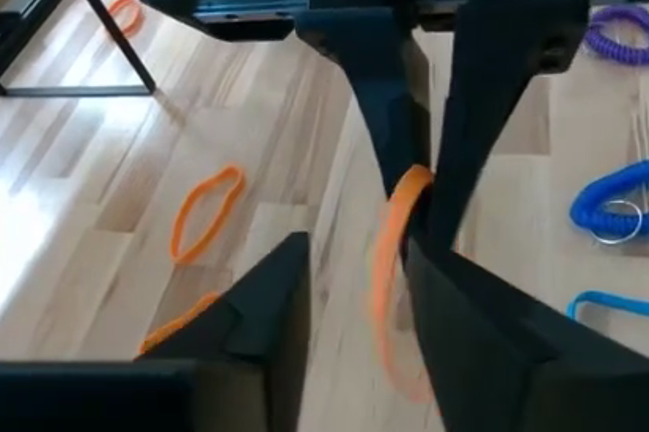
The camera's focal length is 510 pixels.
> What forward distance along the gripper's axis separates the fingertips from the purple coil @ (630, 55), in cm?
22.7 centimetres.
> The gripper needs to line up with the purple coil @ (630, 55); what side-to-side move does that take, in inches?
Right: 7.5 inches.
